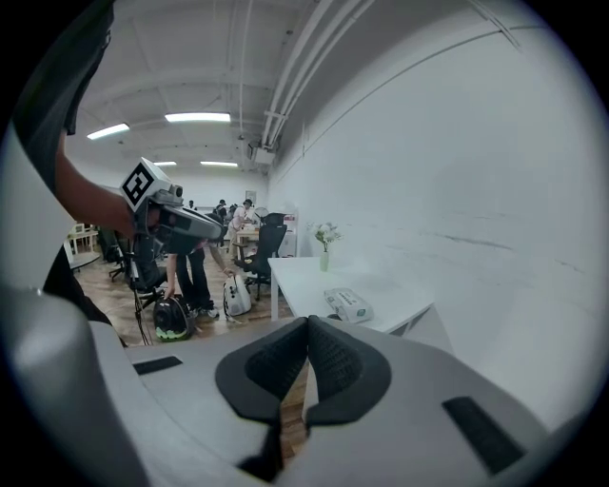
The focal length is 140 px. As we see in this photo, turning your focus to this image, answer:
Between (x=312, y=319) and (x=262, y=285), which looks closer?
(x=312, y=319)

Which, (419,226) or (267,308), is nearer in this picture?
(419,226)

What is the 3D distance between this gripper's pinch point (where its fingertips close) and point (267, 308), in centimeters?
199.7

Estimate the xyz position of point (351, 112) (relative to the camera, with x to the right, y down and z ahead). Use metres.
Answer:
(0.449, -1.283, 1.082)

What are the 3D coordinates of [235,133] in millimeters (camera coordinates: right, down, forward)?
(-2019, -3188, 3319)

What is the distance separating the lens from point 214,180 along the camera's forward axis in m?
4.75

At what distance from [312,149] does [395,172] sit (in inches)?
60.89

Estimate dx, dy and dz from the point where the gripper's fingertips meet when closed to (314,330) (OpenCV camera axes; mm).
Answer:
(14, 11, -9)

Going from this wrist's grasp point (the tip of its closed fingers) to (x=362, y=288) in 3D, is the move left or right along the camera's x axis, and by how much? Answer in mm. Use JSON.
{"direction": "right", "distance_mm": 311}

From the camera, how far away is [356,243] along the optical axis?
112.7 centimetres

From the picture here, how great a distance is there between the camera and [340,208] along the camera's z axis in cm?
133.6

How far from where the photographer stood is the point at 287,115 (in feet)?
6.48

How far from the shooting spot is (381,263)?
2.930ft

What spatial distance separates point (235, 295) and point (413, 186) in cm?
203.4

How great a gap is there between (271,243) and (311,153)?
1.45 meters

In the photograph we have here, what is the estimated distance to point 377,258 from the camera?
3.038ft

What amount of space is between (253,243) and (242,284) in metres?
1.62

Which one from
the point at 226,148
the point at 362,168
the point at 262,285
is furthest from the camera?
the point at 226,148

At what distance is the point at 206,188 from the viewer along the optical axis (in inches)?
184.93

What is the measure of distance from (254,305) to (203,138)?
16.300 feet

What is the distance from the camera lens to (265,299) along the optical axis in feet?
6.82

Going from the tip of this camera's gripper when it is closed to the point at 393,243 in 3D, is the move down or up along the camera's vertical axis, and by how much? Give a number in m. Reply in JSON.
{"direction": "up", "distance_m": 0.053}

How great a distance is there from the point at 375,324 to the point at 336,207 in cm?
116.1

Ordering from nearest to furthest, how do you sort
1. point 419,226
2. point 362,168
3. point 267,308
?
point 419,226 < point 362,168 < point 267,308

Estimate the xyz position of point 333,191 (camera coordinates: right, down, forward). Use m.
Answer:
(0.293, -0.548, 1.443)

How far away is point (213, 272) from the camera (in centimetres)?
288.8

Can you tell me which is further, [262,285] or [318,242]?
[262,285]
